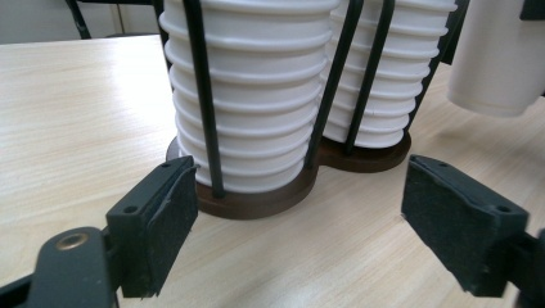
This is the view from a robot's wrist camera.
Along the viewing direction, how far away is the rack @ (257, 203) (centimetres)? Reply in plain English. The rack @ (257, 203) lies at roughly 16.6 centimetres from the camera.
I'm trying to figure out if the spot at (39, 21) or the spot at (35, 108) is closer to the camera. Which? Reply in plain English. Between the spot at (39, 21) and the spot at (35, 108), the lens is nearest to the spot at (35, 108).
Camera-to-spot at (526, 98) range (centimetres)? Reply in plain English. The range from the camera to the spot at (526, 98) is 22.0 centimetres.
Tell me how far into the scene the spot at (147, 202) sits, measured from the camera. [centimetres] Reply in plain English. The camera is separated from the spot at (147, 202) by 6.9 centimetres.
